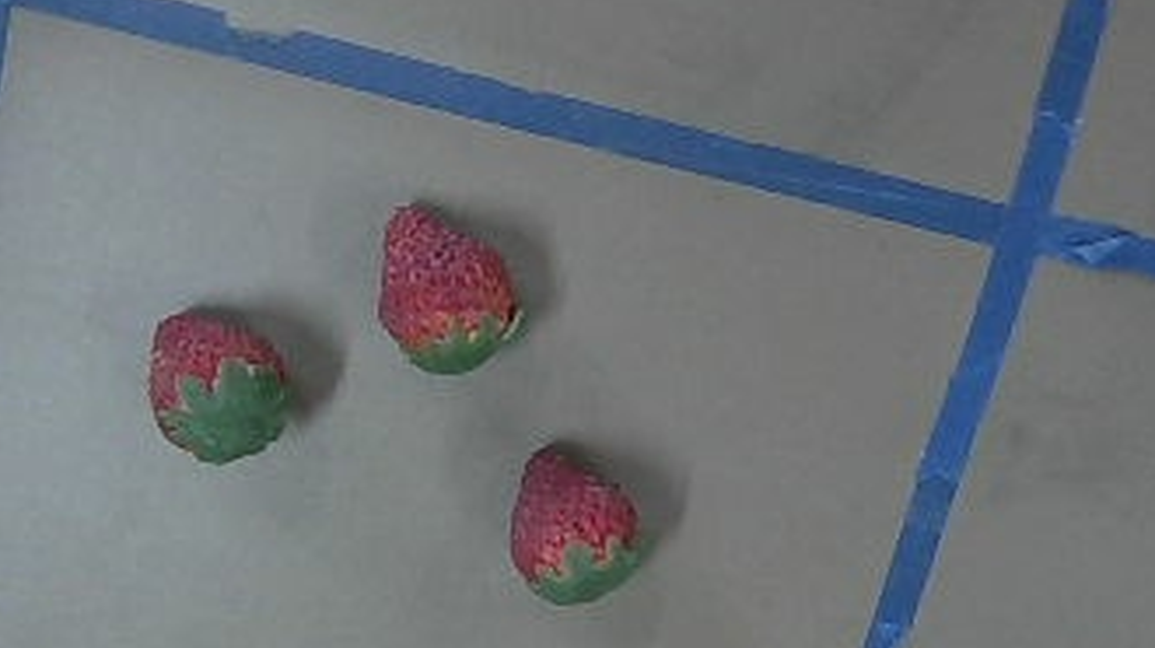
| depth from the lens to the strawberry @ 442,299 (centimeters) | 35.8 |
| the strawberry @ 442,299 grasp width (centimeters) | 3.1 |
